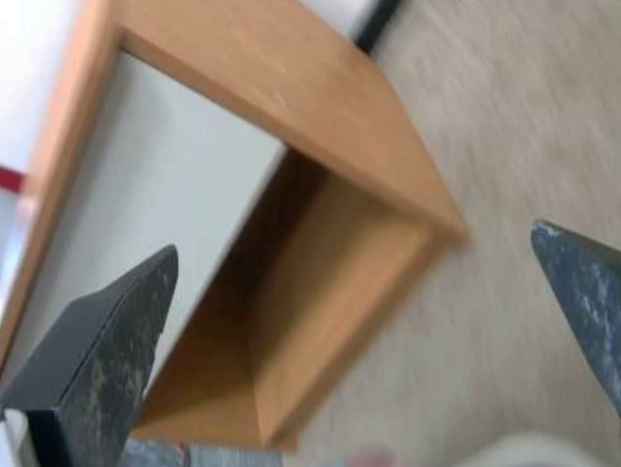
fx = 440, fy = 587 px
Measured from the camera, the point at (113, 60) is 31 cm away.
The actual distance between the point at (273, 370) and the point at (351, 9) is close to 46 cm.
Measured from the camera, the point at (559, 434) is 42 cm away.
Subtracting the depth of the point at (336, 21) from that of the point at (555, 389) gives -29 cm.
